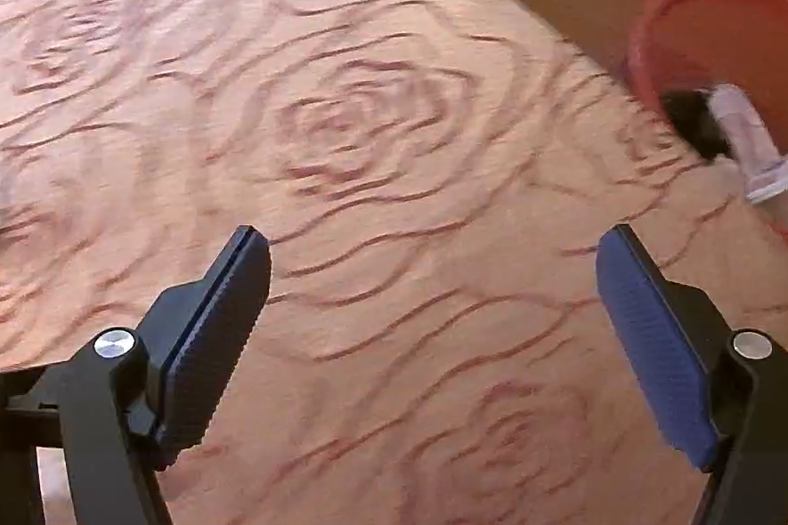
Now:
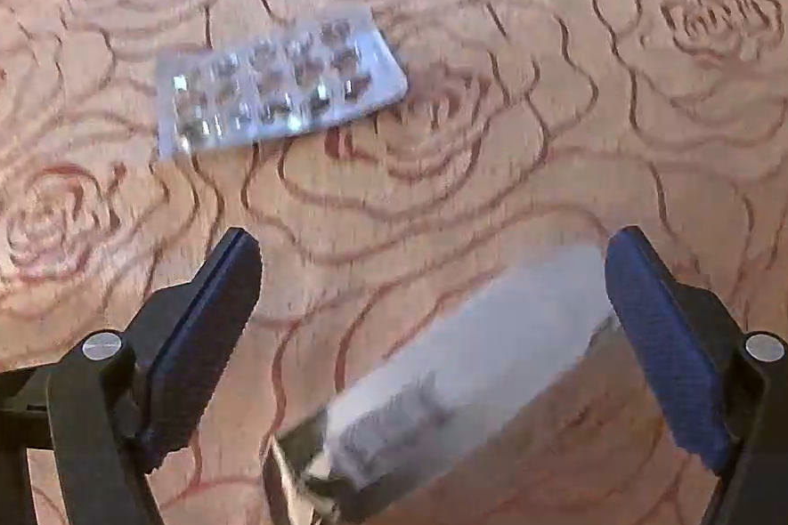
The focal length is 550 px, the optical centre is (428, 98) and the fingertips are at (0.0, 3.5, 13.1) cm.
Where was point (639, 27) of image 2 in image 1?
[241, 144]
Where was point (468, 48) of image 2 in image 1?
[58, 186]
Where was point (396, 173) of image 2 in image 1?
out of view
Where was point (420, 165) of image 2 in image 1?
out of view
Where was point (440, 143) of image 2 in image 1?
[12, 291]
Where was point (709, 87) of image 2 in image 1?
[301, 224]
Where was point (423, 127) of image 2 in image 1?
[2, 274]
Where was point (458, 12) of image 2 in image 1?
[65, 141]
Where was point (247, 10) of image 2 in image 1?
out of view
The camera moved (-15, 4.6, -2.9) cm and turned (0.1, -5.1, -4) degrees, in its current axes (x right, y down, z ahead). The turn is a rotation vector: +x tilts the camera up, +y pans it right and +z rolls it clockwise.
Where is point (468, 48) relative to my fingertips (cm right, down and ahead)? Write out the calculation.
Match in image 1: (58, 186)
Lens distortion: too large to triangulate
Depth ≈ 22.3 cm
Right of the camera = (x - centre x) · depth / focal length = (468 - 428) · 22.3 / 550 = 1.6 cm
Down from the camera = (y - centre y) · depth / focal length = (48 - 98) · 22.3 / 550 = -2.0 cm
Offset = (right, down, depth) - fingertips = (1.6, -2.0, 22.3) - (0.0, 3.5, 13.1) = (1.6, -5.5, 9.2) cm
Between the fingers? no
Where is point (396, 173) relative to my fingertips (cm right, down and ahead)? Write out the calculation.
Match in image 1: out of view, so can't triangulate
Depth ≈ 18.7 cm
Right of the camera = (x - centre x) · depth / focal length = (396 - 428) · 18.7 / 550 = -1.1 cm
Down from the camera = (y - centre y) · depth / focal length = (173 - 98) · 18.7 / 550 = 2.5 cm
Offset = (right, down, depth) - fingertips = (-1.1, 2.5, 18.7) - (0.0, 3.5, 13.1) = (-1.1, -1.0, 5.6) cm
Between the fingers? no
